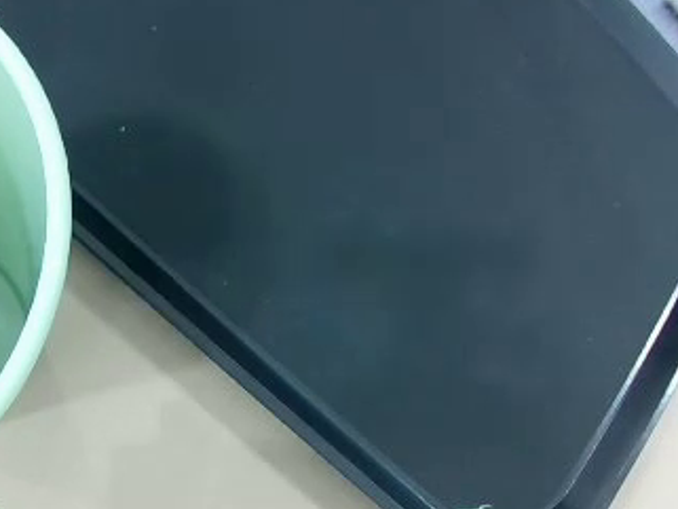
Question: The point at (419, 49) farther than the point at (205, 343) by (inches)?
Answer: Around 2.7 in, I think.

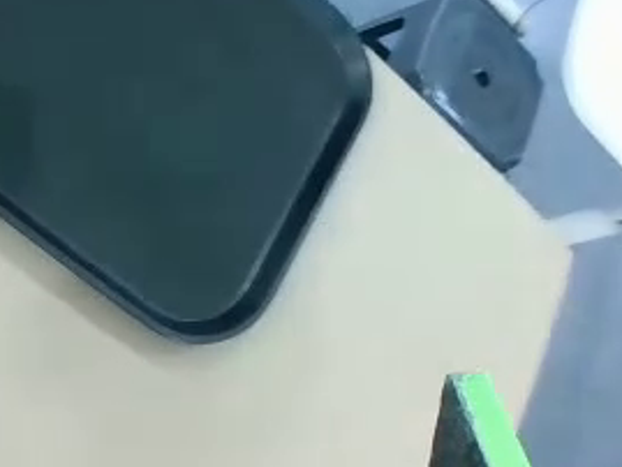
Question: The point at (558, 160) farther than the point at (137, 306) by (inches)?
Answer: Around 62.1 in, I think.

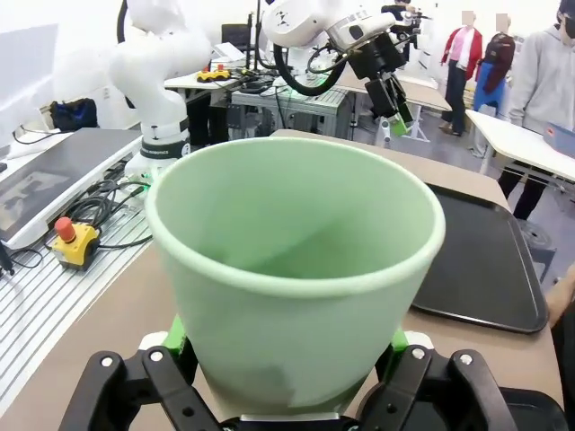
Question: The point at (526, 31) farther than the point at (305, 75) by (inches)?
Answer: Around 28.6 in, I think.

